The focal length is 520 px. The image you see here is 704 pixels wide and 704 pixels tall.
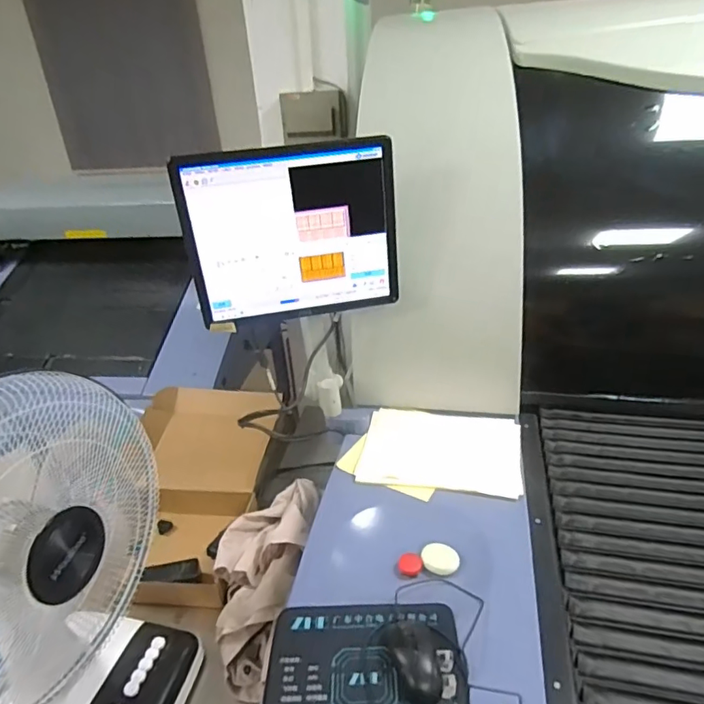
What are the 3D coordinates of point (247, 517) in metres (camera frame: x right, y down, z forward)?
(-0.232, 0.367, 1.141)

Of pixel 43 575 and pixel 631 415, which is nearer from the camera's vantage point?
pixel 43 575

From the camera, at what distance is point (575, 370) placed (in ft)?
5.39

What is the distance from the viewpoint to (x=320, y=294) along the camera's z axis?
3.252 ft

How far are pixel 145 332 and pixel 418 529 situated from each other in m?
1.34

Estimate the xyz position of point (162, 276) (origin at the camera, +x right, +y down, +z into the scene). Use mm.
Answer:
(-686, -272, 1890)

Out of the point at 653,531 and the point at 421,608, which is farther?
the point at 653,531

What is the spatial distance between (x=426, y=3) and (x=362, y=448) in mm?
1363

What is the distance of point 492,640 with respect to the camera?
69.6cm

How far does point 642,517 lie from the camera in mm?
884

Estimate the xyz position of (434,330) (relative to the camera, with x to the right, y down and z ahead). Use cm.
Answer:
(17.7, -4.5, 110.9)

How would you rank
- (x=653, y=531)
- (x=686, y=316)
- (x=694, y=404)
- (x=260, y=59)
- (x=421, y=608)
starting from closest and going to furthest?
(x=421, y=608) → (x=653, y=531) → (x=694, y=404) → (x=686, y=316) → (x=260, y=59)

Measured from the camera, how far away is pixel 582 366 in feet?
5.38

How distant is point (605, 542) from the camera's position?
2.741 feet

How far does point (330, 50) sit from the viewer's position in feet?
5.53

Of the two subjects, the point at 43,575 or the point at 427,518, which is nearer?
the point at 43,575

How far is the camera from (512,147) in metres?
1.02

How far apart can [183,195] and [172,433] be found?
84.5cm

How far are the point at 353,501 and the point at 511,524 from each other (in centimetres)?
27.6

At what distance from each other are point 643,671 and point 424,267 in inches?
29.49

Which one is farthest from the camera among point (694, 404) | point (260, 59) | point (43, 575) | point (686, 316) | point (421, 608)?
point (260, 59)

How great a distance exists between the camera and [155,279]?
190.1 cm

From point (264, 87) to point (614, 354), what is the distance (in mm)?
1445
